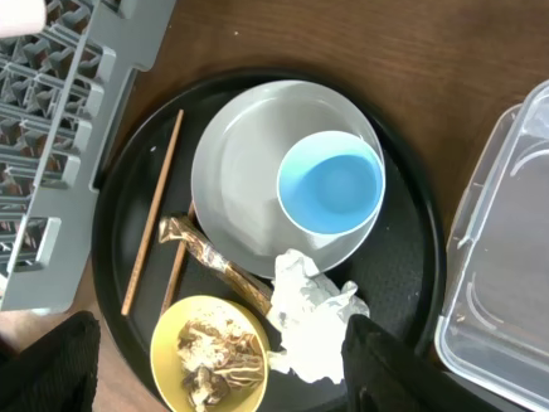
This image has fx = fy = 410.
> In the wrist image, what vertical offset does the yellow bowl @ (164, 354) have from the end effector's pointing axis?
Looking through the wrist camera, the vertical separation between the gripper's forward line and the yellow bowl is 10 inches down.
> I need to center on the black tray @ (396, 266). Shift left or right?
In this image, the black tray sits on the gripper's right.
> Report the depth value at the yellow bowl.
The z-distance from the camera to the yellow bowl is 16 inches.
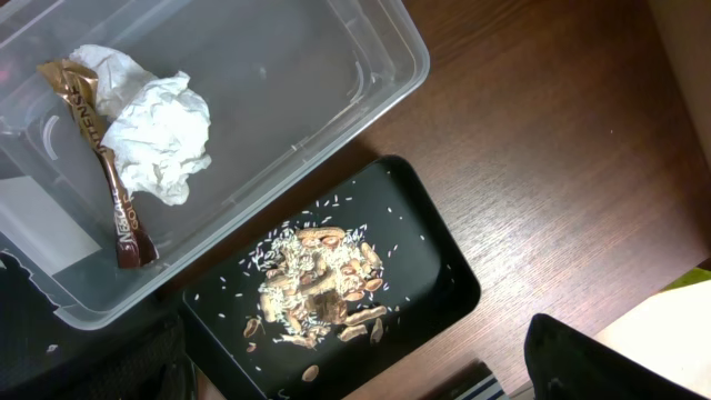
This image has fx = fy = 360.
> I need to center on the black tray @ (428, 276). Shift left or right?
In this image, the black tray sits on the gripper's right.
> Report the depth value at the black tray.
The z-distance from the camera to the black tray is 16 inches.
